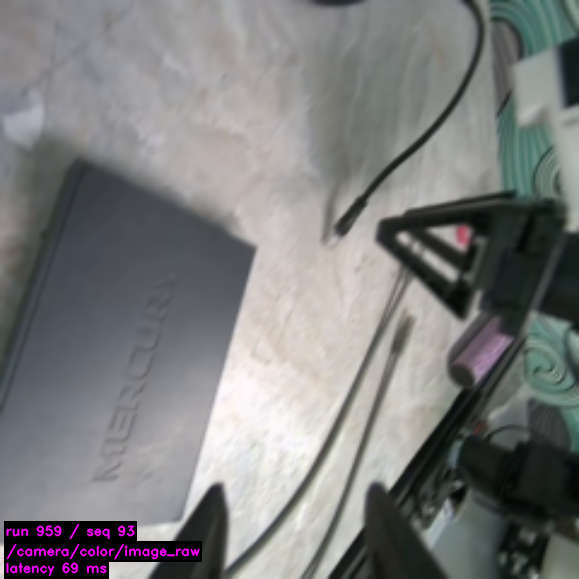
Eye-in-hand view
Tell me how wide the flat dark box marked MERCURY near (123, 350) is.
about 10.3 cm
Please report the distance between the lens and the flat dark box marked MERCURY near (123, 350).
about 17.5 cm
